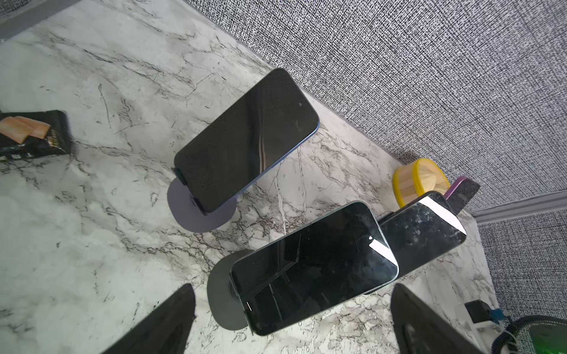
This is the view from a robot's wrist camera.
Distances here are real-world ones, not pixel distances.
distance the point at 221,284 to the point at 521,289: 33.8 inches
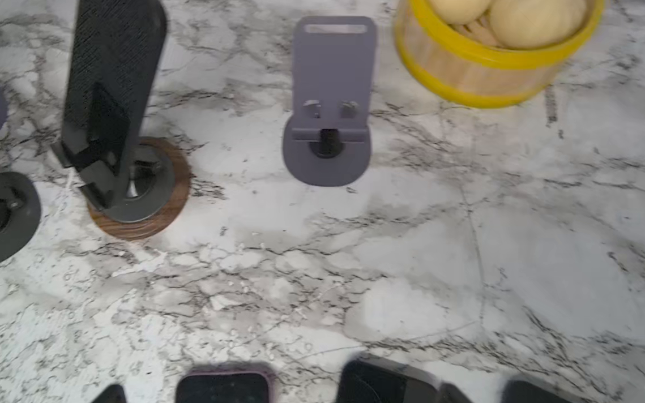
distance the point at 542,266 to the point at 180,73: 14.9 inches
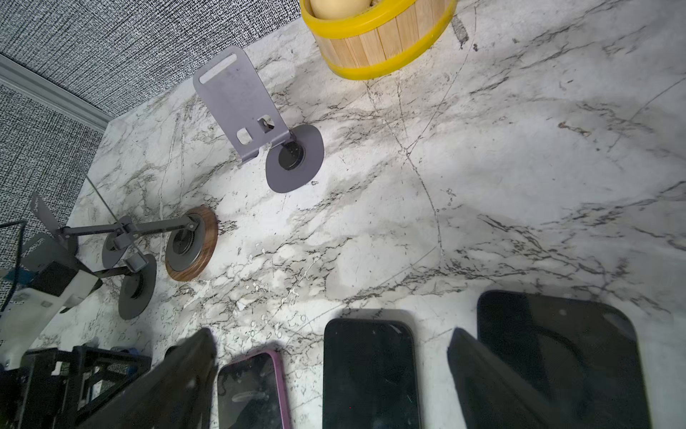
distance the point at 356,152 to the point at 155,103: 21.6 inches
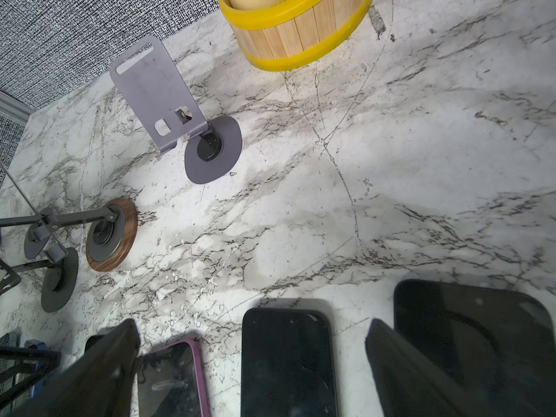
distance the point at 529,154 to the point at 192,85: 14.3 inches
